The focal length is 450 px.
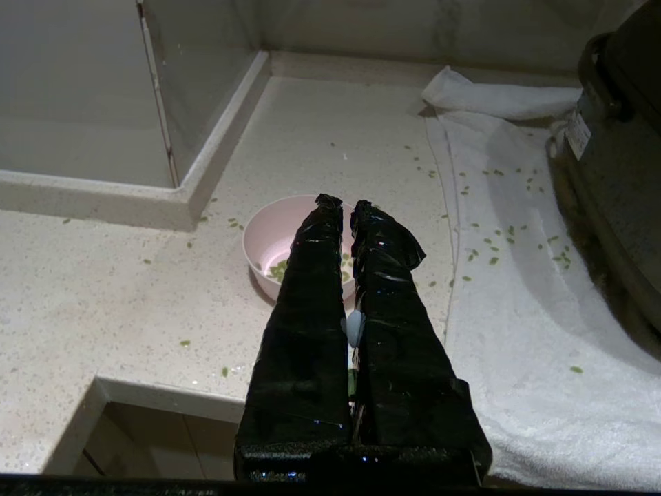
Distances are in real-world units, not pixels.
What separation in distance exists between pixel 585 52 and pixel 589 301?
0.254 metres

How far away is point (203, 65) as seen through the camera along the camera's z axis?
0.480 meters

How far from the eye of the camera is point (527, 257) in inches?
18.32

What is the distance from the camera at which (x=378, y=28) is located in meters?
0.715

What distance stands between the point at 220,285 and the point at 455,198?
0.940ft

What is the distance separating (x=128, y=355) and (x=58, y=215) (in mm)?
204

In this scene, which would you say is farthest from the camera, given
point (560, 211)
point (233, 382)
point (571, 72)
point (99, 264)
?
point (571, 72)

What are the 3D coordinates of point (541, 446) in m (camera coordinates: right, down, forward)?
(0.146, 0.138, 0.323)

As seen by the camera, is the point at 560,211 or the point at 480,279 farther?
the point at 560,211

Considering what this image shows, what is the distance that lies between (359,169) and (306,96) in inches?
8.02

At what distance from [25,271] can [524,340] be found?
449 mm

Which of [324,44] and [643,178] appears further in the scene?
[324,44]

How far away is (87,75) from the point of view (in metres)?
0.373

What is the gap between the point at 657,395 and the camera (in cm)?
35.7

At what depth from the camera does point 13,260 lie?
0.414m

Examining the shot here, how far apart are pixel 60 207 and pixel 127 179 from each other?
0.272ft

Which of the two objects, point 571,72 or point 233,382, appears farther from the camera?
point 571,72

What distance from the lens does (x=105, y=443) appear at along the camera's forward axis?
1.266ft

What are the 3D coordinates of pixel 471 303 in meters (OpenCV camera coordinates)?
(0.126, 0.050, 0.417)

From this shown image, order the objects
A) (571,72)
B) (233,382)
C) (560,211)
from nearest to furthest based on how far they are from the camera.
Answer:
(233,382) → (560,211) → (571,72)

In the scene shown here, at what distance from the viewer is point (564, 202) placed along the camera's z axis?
527 millimetres

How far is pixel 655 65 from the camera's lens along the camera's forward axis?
1.245ft

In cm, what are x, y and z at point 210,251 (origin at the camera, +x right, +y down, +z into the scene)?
(-11.9, 0.4, 44.4)
